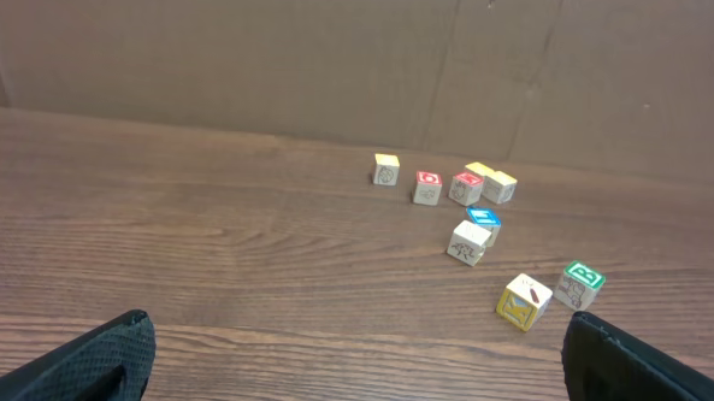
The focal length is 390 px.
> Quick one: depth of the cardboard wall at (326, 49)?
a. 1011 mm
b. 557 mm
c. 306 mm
b
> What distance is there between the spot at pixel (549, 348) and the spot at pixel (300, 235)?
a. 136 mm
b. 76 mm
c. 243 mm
c
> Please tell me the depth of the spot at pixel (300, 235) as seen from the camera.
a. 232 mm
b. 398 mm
b
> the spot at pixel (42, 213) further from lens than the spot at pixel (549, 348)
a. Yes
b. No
a
